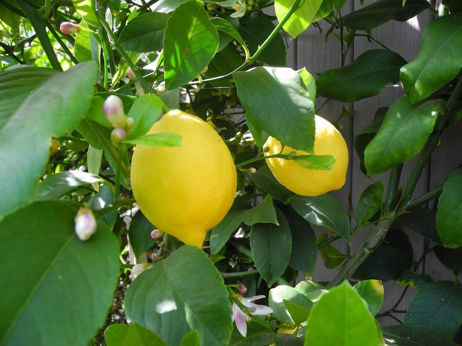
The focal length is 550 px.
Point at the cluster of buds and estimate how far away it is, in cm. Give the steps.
Position in the image: (117, 119)
Endpoints: (110, 95), (123, 139)
Size in the image = √((123 − 110)² + (139 − 95)²) = 46 px
True size ≈ 2.5 cm
Distance from the camera = focal length × true size ÷ size in the image = 550 × 2.5 ÷ 46 = 29.9 cm
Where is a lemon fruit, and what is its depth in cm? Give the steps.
Position in the image: (185, 178)
Endpoints: (181, 111), (187, 243)
Size in the image = √((187 − 181)² + (243 − 111)²) = 132 px
True size ≈ 8.0 cm
Distance from the camera = focal length × true size ÷ size in the image = 550 × 8.0 ÷ 132 = 33.3 cm
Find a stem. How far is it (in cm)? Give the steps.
Position in the image: (124, 55)
Endpoints: (97, 12), (151, 93)
Size in the image = √((151 − 97)² + (93 − 12)²) = 97 px
True size ≈ 6.7 cm
Distance from the camera = focal length × true size ÷ size in the image = 550 × 6.7 ÷ 97 = 38.0 cm
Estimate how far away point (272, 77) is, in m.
0.404
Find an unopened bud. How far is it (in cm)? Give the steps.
Position in the image: (85, 224)
Endpoints: (84, 240), (85, 208)
Size in the image = √((85 − 84)² + (240 − 208)²) = 32 px
True size ≈ 1.7 cm
Distance from the camera = focal length × true size ÷ size in the image = 550 × 1.7 ÷ 32 = 29.2 cm
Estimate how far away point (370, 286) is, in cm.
44.7
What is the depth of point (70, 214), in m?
0.298
